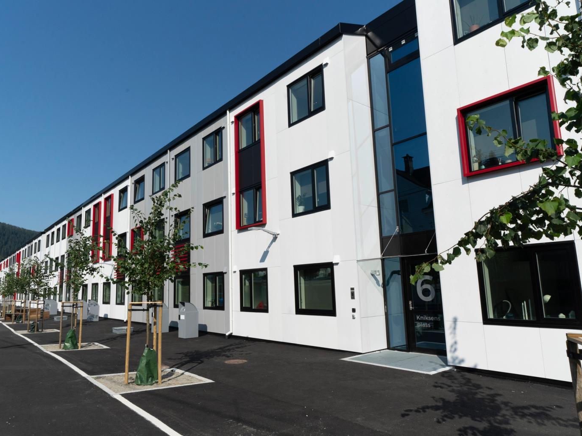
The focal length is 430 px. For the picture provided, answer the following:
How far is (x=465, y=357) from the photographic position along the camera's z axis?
9.96 metres

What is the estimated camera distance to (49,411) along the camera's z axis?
24.4 ft

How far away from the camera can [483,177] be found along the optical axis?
9.84m

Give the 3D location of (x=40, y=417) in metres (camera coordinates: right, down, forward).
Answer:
(-4.22, 3.35, 7.15)

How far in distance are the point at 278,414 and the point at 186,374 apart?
4.27 meters

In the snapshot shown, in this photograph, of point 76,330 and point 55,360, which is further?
point 76,330

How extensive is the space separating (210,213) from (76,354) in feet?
29.0

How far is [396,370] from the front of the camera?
407 inches

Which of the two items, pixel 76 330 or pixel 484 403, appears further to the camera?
pixel 76 330

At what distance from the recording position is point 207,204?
69.2 feet

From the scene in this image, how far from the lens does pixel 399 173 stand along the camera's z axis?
13.4 m

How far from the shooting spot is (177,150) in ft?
80.3

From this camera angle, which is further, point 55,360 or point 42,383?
point 55,360

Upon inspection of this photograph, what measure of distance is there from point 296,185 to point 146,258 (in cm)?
658

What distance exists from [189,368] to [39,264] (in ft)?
84.5

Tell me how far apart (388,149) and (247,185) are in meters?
6.76

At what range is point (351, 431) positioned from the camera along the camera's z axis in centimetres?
626

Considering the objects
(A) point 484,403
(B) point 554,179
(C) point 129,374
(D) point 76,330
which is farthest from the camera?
(D) point 76,330

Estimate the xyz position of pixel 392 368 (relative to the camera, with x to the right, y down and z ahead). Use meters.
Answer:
(2.48, 3.71, 10.59)

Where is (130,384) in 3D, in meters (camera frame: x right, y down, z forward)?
(-3.59, 3.72, 9.53)

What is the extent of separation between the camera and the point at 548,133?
9.04 m

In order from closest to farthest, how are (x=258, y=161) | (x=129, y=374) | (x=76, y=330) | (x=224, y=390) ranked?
(x=224, y=390) → (x=129, y=374) → (x=258, y=161) → (x=76, y=330)

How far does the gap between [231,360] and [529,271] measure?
821 centimetres
